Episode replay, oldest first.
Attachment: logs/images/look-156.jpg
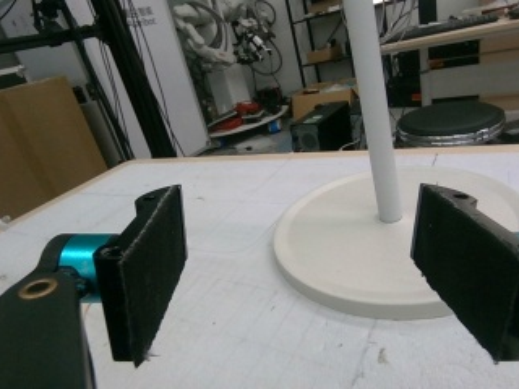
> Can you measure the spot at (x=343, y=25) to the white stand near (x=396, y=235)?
3.15 meters.
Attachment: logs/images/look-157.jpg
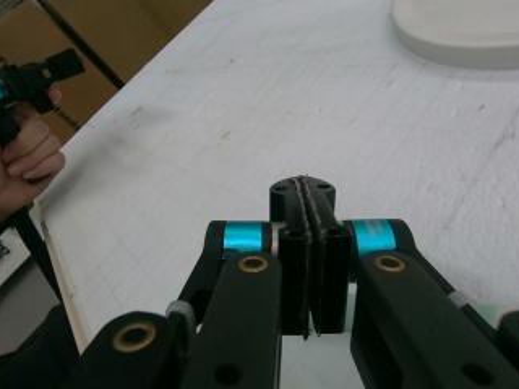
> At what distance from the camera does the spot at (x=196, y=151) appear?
0.29 meters.
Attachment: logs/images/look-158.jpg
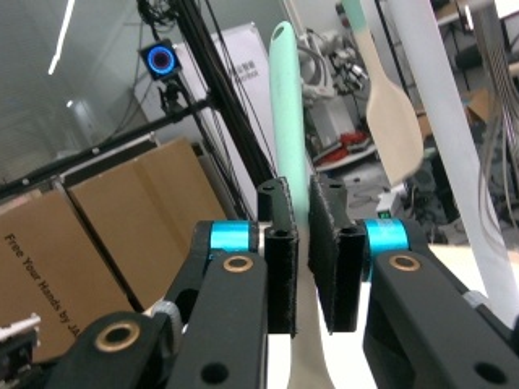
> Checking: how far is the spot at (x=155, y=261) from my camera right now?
2.09 meters.
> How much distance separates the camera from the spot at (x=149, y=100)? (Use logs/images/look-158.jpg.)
2.72 meters.
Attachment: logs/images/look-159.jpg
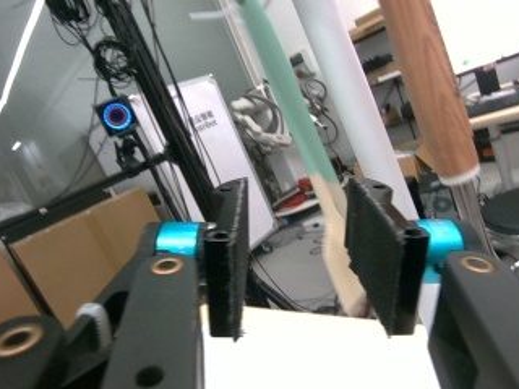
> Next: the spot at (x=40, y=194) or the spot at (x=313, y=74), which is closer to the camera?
The spot at (x=40, y=194).
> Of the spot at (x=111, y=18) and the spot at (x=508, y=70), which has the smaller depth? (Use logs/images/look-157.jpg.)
The spot at (x=508, y=70).
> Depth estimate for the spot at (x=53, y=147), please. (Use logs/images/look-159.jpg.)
2.54 meters.
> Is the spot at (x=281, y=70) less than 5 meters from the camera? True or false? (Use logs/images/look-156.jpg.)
True.
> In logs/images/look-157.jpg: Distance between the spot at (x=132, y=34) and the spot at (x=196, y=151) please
1.88 meters.
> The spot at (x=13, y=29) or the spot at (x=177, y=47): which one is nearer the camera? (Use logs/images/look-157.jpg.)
The spot at (x=177, y=47).
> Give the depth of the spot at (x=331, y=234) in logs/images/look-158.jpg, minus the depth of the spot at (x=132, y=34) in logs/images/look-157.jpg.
-1.79 meters.
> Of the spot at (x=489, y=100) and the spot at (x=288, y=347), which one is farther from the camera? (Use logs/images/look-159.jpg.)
The spot at (x=489, y=100).
